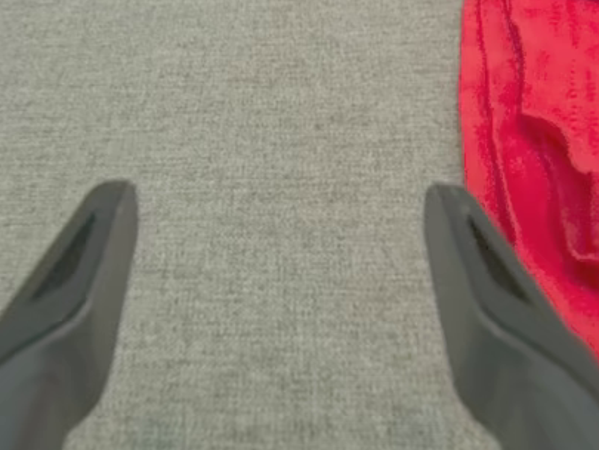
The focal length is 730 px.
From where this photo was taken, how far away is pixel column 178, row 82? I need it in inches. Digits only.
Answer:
8.2
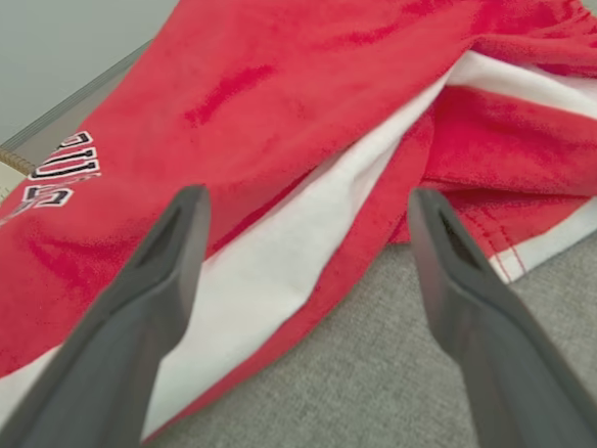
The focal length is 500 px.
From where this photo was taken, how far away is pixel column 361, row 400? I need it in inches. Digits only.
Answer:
5.4
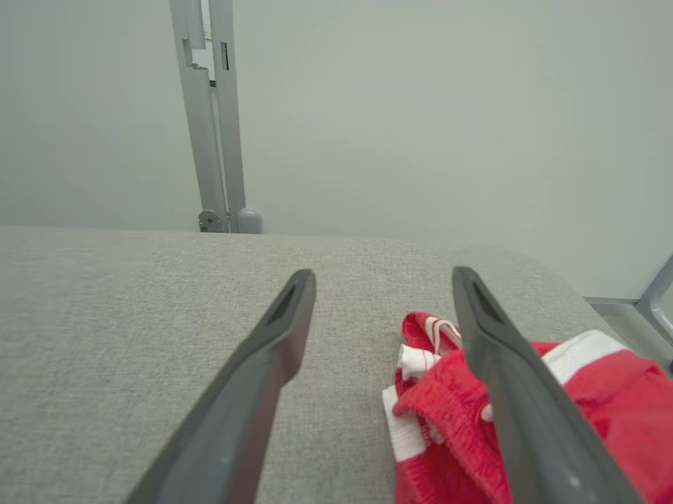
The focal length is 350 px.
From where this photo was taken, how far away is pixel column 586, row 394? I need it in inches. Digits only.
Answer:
5.0
